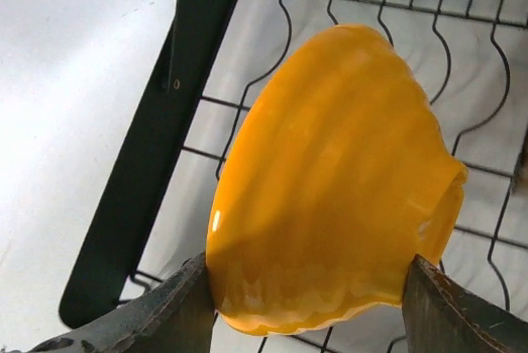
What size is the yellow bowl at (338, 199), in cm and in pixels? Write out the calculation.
Actual size ≈ 9.7 cm
Opposite edges: (270, 333), (405, 63)
Size in pixels = √((405 − 270)² + (333 − 63)²) = 302 px
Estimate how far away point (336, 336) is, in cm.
25.2
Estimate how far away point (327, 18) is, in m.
0.286
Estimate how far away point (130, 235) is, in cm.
27.7
